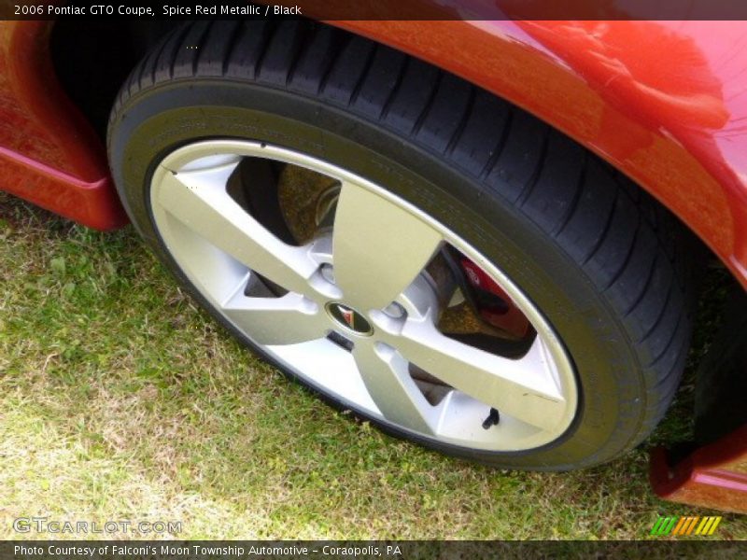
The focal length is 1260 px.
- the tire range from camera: 1.1 m
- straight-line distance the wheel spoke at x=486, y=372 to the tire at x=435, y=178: 0.3 m
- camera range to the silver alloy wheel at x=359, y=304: 1.3 m
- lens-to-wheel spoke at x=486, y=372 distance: 1.3 m
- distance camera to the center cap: 1.4 m
